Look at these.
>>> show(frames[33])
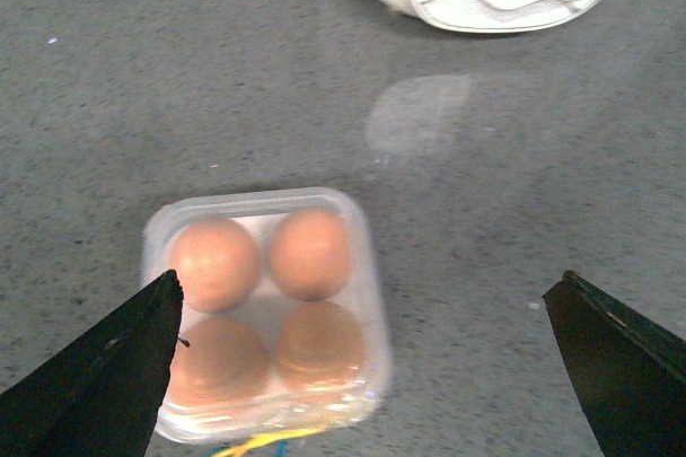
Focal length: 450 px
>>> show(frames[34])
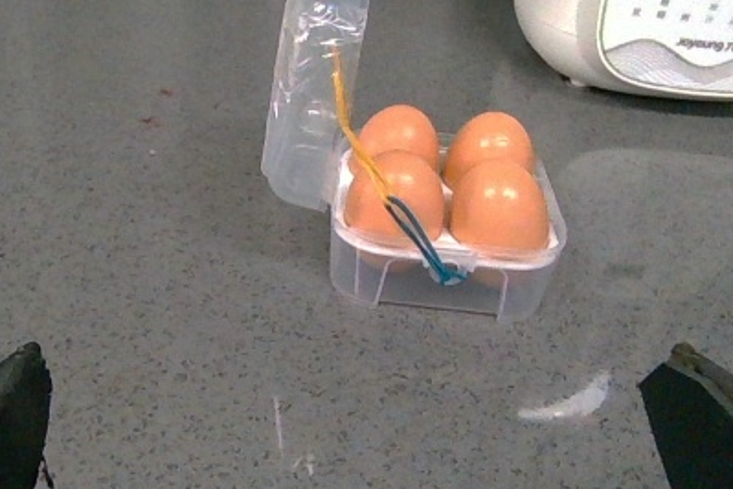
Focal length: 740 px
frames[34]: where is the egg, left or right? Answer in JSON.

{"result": "right"}

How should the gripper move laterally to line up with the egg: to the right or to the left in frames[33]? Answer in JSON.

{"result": "left"}

